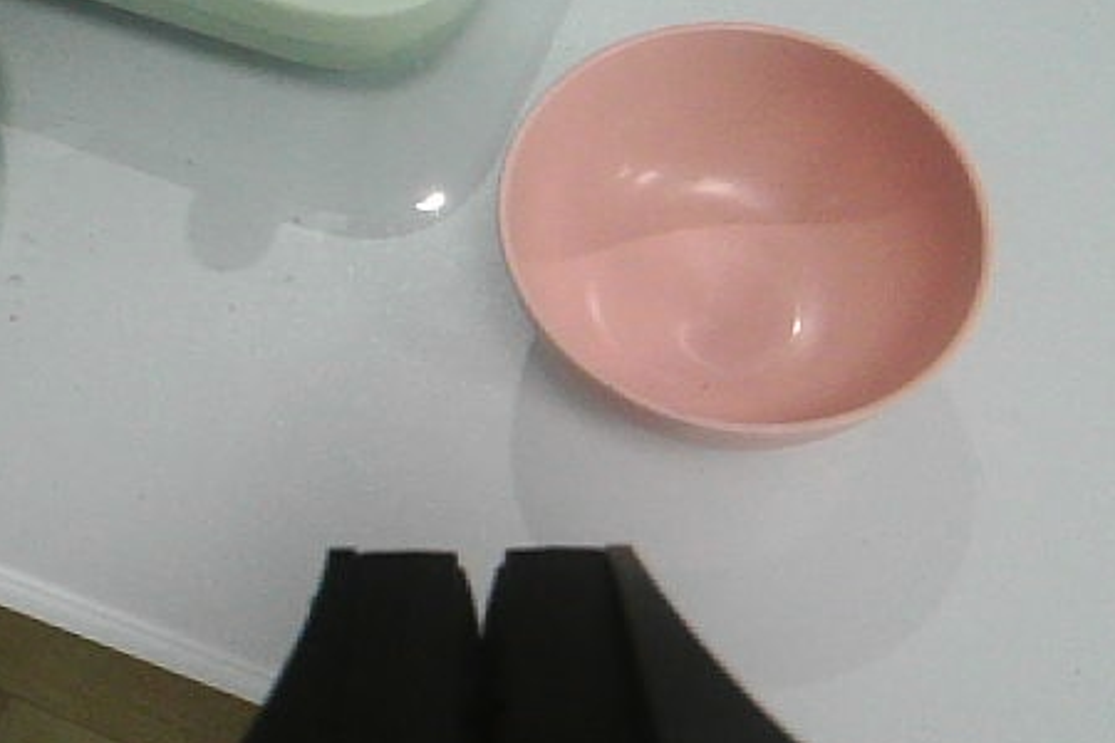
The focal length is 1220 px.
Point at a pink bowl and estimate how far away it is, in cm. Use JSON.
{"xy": [744, 229], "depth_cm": 38.8}
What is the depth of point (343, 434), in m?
0.373
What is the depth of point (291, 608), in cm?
34.7
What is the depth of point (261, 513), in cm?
36.1
